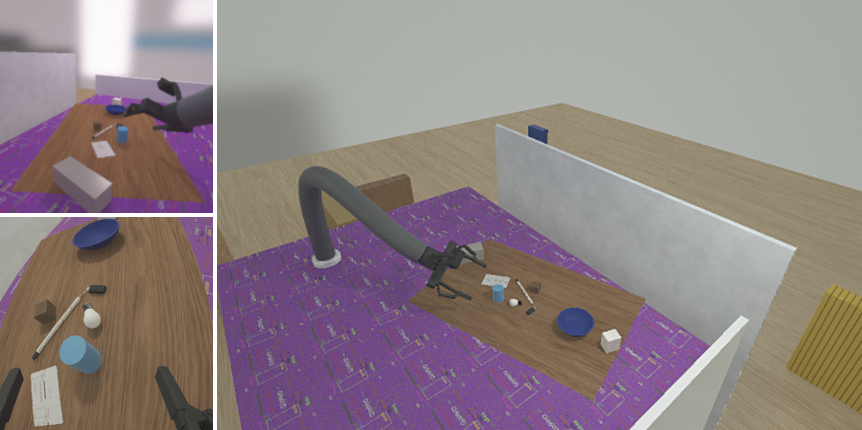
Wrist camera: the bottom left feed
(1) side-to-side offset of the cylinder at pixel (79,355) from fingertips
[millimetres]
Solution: 10 millimeters to the left
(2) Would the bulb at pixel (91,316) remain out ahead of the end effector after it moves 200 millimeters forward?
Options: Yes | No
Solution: No
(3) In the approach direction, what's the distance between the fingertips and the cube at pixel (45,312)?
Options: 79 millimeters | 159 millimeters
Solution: 159 millimeters
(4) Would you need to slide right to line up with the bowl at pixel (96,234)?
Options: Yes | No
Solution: Yes
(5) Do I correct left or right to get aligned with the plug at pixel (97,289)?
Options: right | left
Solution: right
